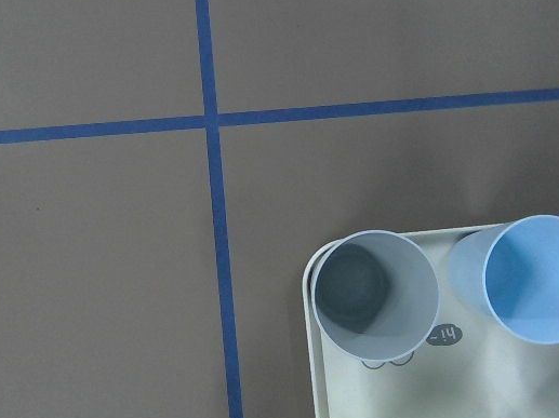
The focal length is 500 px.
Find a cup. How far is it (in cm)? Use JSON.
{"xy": [533, 273], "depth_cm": 35.3}
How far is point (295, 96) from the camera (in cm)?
38.7
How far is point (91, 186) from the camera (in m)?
0.378
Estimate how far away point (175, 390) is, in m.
0.370
